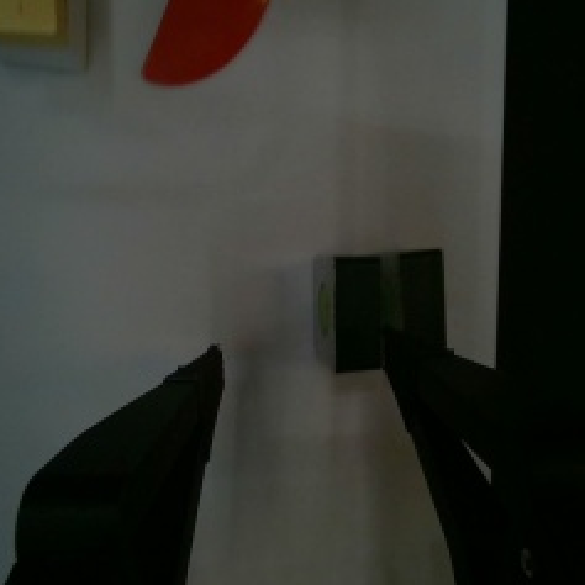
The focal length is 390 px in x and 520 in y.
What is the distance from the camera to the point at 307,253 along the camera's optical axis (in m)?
0.193

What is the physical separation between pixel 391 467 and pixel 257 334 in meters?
0.092

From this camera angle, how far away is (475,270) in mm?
208

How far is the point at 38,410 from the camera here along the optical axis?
179mm

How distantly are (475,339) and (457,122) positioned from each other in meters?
0.088

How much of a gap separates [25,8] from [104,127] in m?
0.041

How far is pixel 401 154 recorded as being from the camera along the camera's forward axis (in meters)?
0.197

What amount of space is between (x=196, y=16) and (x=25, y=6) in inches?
2.56

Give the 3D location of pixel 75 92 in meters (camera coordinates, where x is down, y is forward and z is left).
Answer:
(-0.067, 0.173, 0.097)

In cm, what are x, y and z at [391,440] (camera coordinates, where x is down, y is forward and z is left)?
(6.0, 20.8, -5.3)

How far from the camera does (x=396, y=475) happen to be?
0.210 meters

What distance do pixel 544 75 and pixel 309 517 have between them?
0.717 feet

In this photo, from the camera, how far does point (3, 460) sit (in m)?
0.178

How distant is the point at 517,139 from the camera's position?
8.13 inches

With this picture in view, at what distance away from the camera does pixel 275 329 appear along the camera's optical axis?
0.193 metres

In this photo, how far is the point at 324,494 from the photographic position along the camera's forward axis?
20.4 centimetres

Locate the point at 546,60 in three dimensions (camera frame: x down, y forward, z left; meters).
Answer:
(-0.094, 0.206, -0.138)

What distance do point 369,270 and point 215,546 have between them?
0.430 ft
